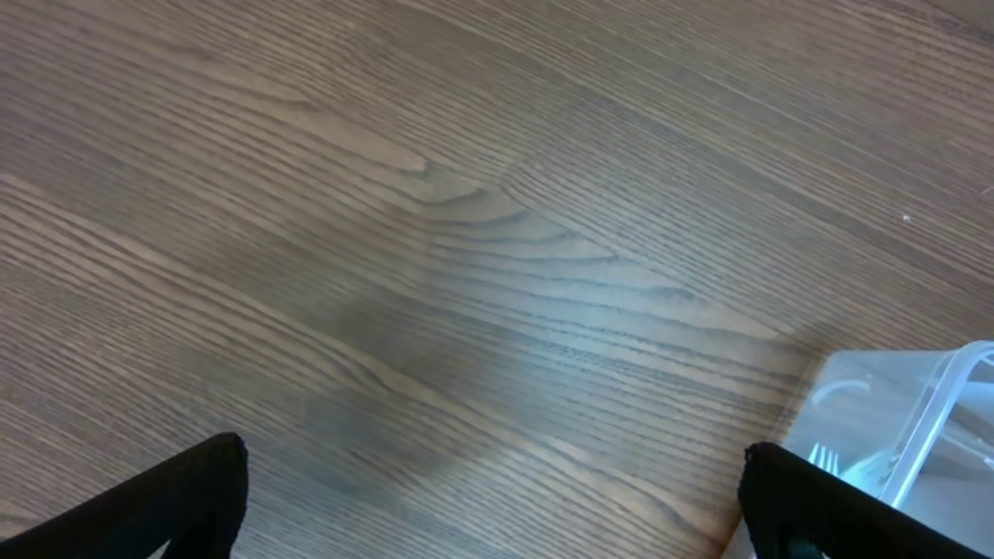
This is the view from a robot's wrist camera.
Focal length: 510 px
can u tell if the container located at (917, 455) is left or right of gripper right
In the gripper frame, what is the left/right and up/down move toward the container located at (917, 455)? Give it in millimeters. right by 185 mm; down by 93 mm
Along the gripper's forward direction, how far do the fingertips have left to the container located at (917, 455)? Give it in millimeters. 93 mm
